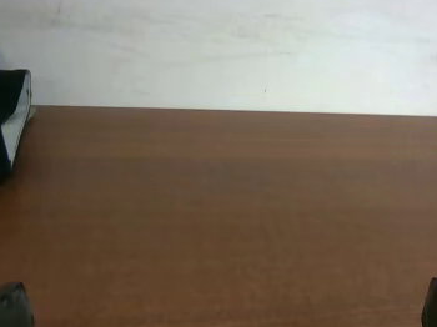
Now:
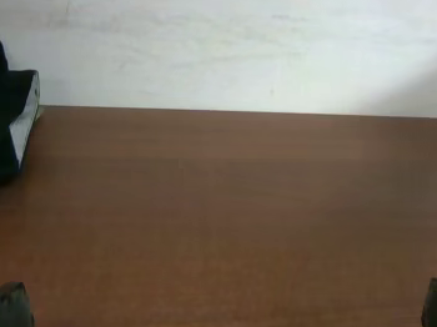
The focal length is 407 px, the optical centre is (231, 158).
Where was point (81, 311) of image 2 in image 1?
[74, 311]
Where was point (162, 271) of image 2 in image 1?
[156, 270]
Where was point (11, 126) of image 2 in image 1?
[3, 127]
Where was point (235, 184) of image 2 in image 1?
[229, 183]
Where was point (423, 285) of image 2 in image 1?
[420, 283]
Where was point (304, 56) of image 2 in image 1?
[297, 55]
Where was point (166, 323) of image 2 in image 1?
[160, 323]
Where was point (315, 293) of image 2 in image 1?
[308, 292]
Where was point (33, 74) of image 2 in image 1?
[24, 73]
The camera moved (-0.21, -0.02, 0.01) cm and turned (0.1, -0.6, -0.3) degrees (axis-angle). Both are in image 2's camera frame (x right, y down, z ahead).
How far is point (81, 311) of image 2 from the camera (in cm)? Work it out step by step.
Same point in image 1: (74, 311)
Lens distortion: small
Corrected for the turn = (74, 311) rotated by (-0.1, 0.6, 0.3) degrees = (78, 310)
Shift in x = 78 - 81 = -3 px, too small to triangulate
Estimated depth ≈ 29.2 cm
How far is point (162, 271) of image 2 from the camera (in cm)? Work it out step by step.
Same point in image 1: (156, 270)
Lens distortion: small
Corrected for the turn = (156, 270) rotated by (-0.1, 0.6, 0.3) degrees = (160, 270)
Shift in x = 160 - 162 = -2 px, too small to triangulate
Estimated depth ≈ 33.3 cm
